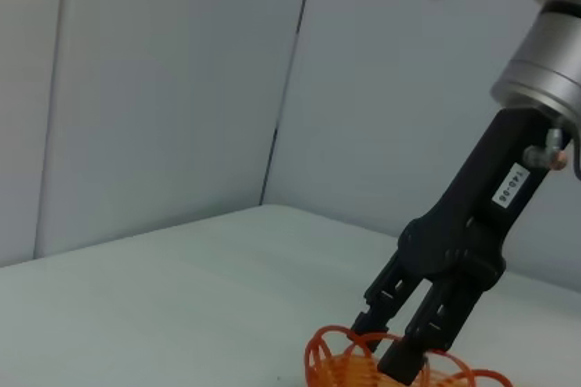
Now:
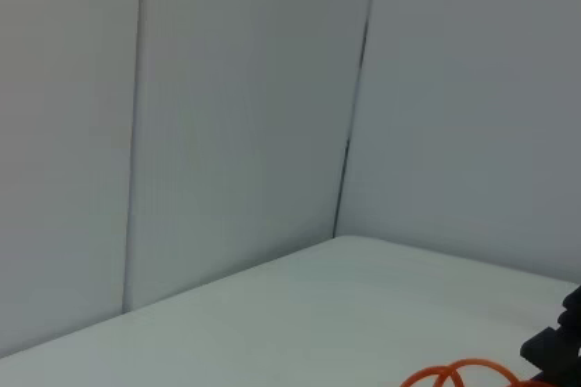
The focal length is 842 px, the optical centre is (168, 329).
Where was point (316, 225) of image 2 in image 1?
[244, 191]
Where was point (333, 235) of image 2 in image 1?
[260, 202]
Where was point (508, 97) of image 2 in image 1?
[440, 75]
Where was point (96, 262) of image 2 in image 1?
[8, 202]
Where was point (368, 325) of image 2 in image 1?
[284, 289]
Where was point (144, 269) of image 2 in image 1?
[60, 216]
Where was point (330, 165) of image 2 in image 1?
[262, 131]
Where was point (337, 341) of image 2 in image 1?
[252, 302]
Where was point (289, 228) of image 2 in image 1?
[215, 190]
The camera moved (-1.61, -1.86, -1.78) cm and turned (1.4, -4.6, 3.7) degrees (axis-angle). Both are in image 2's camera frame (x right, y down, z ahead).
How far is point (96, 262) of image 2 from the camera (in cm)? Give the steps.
In image 1: (8, 202)
Lens distortion: small
With the camera's turn undone = (8, 202) rotated by (-1.4, 4.6, -3.7) degrees = (70, 233)
Disparity in y = 233 - 262 = -29 px
Pixels from centre = 233 - 329 = -96 px
Depth = (focal length * move down - pixels from centre * move ahead) / disparity = (842 * (-1.86) - (-96) * (-1.78)) / (-29) = (-1566.12 - 170.88) / (-29) = -1737 / (-29) = 59.9 cm
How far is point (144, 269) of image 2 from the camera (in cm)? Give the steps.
In image 1: (60, 216)
Lens distortion: small
With the camera's turn undone = (60, 216) rotated by (-1.4, 4.6, -3.7) degrees = (122, 243)
Disparity in y = 243 - 269 = -26 px
Pixels from centre = 243 - 329 = -86 px
Depth = (focal length * move down - pixels from centre * move ahead) / disparity = (842 * (-1.86) - (-86) * (-1.78)) / (-26) = (-1566.12 - 153.08) / (-26) = -1719.2 / (-26) = 66.1 cm
